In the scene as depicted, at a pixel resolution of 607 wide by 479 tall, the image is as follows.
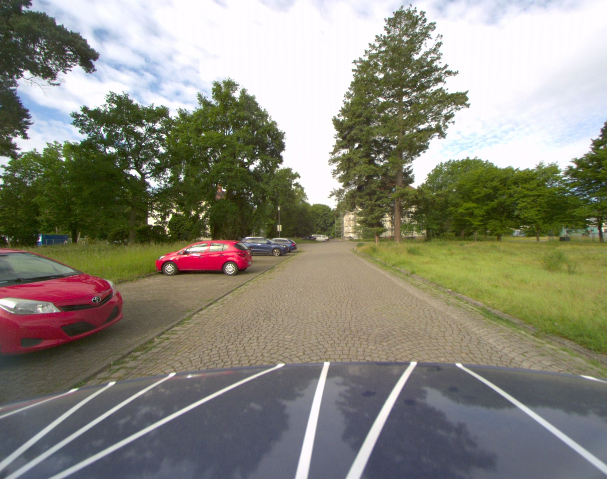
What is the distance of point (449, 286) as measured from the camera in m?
7.12

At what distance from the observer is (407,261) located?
1222cm

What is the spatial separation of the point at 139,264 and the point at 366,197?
1006 inches

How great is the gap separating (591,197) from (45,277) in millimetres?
34061

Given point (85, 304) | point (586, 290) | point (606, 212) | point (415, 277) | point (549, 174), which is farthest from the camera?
point (549, 174)

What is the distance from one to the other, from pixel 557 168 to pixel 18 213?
72.6 m

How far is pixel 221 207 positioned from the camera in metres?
39.0

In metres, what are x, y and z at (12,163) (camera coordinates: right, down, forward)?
(-40.71, -10.78, 40.23)

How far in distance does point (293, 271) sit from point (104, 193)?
31.8m

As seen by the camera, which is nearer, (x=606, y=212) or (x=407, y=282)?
(x=407, y=282)

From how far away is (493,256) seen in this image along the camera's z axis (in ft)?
48.8

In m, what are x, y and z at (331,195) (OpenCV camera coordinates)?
(4.33, -6.51, 37.34)

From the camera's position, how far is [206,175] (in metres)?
42.3

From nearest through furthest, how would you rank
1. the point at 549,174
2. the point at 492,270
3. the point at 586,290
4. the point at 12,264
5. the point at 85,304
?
the point at 85,304 < the point at 12,264 < the point at 586,290 < the point at 492,270 < the point at 549,174

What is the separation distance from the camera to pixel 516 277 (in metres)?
8.33

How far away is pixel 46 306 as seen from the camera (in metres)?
3.92

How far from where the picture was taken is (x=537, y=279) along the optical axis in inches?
293

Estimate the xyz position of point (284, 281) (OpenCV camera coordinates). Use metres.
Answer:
(-0.64, 1.56, 9.67)

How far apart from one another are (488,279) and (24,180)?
57.4 meters

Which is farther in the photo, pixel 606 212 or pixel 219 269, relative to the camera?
pixel 606 212

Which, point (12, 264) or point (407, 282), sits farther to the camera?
point (407, 282)

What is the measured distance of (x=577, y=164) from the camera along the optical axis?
22993 millimetres

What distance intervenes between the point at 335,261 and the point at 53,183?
168ft
